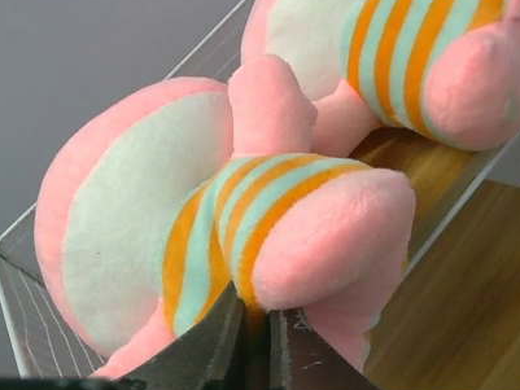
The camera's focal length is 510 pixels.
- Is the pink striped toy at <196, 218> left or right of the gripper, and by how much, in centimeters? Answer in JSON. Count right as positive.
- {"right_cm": -2.1}
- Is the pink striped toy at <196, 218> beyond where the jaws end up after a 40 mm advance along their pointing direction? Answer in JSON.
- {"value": false}
